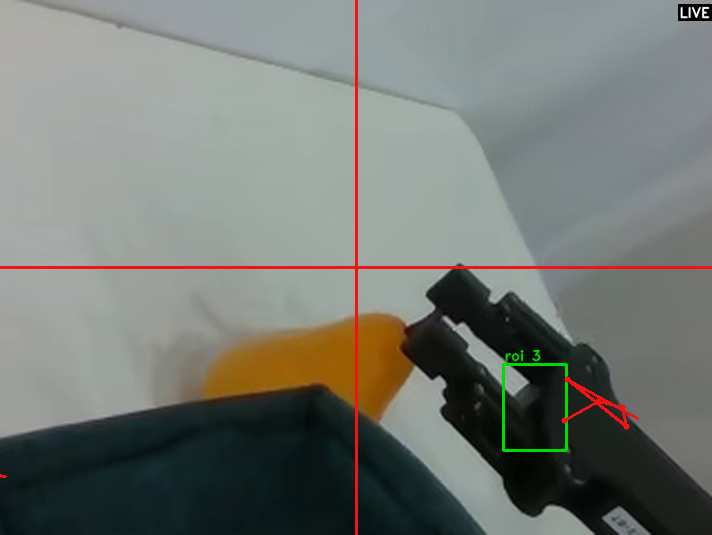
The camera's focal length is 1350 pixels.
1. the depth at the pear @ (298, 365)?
About 49.2cm.
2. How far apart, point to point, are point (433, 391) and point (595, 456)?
About 22.4cm.
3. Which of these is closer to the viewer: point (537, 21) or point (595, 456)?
Point (595, 456).
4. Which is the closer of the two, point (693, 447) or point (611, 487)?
Point (611, 487).
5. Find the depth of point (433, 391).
About 70.5cm.
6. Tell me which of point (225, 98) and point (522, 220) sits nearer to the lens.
Point (225, 98).
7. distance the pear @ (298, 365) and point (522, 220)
About 84.5cm.
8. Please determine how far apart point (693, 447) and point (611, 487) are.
About 121.6cm.
